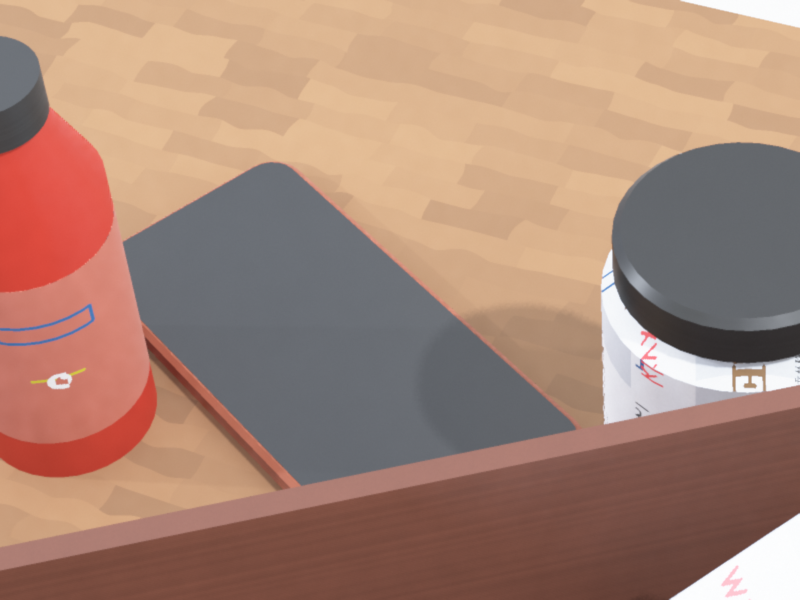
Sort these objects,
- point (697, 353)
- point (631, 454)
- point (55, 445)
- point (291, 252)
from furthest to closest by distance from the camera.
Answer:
point (291, 252) → point (55, 445) → point (697, 353) → point (631, 454)

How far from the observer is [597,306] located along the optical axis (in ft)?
2.263

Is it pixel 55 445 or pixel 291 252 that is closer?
pixel 55 445

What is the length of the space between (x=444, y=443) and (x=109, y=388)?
9.2 centimetres

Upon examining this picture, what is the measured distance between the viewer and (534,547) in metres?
0.521

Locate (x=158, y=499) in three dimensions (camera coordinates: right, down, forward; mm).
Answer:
(-66, 55, 654)

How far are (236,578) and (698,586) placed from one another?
0.322ft

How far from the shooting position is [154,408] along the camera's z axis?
0.674 metres

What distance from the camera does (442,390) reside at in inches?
26.06

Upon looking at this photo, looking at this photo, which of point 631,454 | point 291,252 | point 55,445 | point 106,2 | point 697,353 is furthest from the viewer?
point 106,2

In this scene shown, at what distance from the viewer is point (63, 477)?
0.662 m

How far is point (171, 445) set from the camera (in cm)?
66.7

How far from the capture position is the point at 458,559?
20.44 inches

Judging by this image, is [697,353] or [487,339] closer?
[697,353]

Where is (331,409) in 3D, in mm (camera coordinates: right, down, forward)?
(-19, 30, 660)

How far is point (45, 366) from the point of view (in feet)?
2.059

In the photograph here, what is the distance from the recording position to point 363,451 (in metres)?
0.649

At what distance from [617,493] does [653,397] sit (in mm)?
51

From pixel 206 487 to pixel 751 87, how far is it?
22.1cm

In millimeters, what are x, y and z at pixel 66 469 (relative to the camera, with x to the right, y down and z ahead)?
(-92, 47, 659)

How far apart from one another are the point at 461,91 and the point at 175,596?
287mm

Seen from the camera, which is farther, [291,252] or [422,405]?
[291,252]

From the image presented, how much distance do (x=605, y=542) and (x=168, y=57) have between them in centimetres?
30.9
